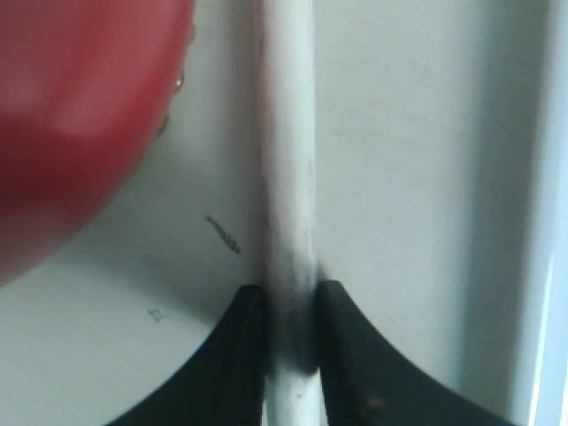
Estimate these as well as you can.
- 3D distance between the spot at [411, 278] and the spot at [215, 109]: 7 cm
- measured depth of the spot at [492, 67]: 11 cm
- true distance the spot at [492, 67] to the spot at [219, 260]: 9 cm
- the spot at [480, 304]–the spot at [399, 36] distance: 7 cm
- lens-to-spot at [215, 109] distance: 12 cm
